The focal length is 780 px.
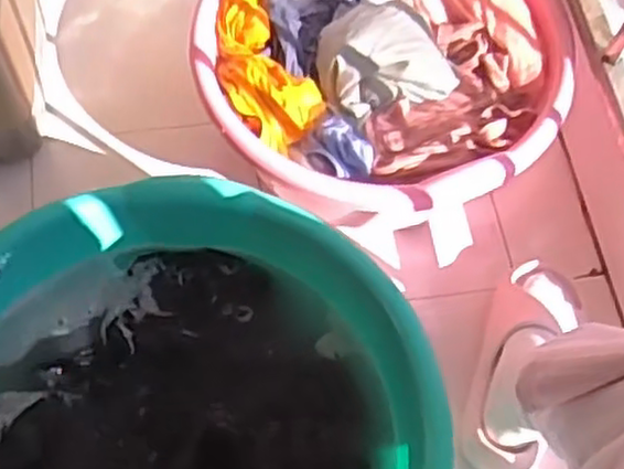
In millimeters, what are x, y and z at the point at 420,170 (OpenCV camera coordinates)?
(117, -66, 878)

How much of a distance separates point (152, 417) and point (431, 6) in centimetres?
58.4

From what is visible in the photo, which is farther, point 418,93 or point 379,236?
point 379,236

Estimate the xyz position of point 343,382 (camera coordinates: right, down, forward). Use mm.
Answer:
(31, 152, 780)

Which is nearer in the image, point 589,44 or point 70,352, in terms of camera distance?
point 70,352

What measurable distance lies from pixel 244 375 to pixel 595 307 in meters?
0.469

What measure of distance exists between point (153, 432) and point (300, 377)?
0.519ft

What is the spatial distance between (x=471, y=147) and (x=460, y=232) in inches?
5.96

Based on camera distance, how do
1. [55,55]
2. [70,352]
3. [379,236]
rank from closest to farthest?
[70,352] → [379,236] → [55,55]

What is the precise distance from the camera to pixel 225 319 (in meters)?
0.809

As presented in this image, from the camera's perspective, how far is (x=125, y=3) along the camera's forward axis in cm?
117.8

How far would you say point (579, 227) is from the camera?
1.050 m

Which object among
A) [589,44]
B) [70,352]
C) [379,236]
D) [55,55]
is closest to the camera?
[70,352]

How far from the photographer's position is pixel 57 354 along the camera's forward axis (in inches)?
30.72

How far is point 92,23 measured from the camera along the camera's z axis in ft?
3.791

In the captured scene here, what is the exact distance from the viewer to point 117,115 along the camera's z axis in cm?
109.1

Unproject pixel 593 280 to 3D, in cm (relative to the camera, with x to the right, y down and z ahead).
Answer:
(34.9, 6.2, 99.4)

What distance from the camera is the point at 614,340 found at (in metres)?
0.597

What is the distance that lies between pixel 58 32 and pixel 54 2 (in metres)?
0.050

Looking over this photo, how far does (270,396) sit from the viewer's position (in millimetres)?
776

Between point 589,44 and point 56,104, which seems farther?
point 56,104

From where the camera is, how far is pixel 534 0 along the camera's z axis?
978mm

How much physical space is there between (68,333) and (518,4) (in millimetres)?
631
